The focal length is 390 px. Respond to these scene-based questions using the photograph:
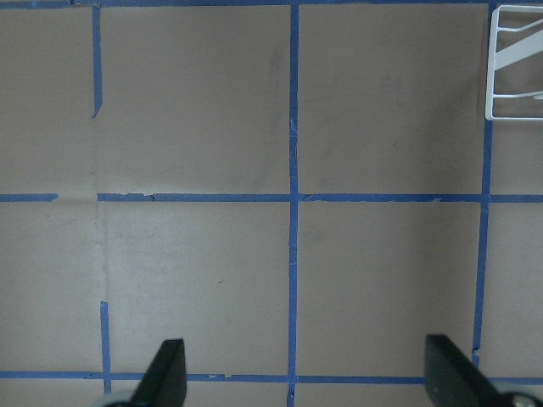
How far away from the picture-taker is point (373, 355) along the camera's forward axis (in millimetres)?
513

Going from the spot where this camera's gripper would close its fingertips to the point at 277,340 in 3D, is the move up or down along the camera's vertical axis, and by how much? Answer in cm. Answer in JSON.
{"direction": "down", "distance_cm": 12.1}

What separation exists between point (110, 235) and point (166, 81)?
0.680ft

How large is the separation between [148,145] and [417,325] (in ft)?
1.355

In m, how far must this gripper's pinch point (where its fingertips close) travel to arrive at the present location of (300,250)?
0.343

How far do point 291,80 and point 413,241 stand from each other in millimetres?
252

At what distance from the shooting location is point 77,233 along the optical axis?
50.8 cm

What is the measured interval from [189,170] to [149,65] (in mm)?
137

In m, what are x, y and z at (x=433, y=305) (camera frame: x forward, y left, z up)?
(0.505, -0.205, -0.131)

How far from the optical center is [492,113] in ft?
1.572

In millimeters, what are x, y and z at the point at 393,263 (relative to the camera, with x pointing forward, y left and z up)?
(501, -152, -76)

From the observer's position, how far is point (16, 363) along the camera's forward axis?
52.6 centimetres

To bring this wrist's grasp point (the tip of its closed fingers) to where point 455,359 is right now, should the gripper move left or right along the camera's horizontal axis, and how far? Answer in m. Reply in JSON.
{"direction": "right", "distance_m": 0.046}

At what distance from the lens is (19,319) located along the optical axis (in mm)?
520

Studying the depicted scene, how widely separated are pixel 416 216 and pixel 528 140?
0.538ft

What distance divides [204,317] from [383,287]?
0.233 metres

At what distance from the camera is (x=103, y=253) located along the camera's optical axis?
50.9 centimetres

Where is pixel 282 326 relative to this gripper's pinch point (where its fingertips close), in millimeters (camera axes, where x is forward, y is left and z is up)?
(352, 0, -102)

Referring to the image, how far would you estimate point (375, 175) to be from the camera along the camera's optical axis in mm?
491

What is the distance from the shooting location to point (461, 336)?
0.507m

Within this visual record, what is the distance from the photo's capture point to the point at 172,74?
0.486m

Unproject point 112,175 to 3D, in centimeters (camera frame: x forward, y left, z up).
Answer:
(50.0, 20.4, 3.5)
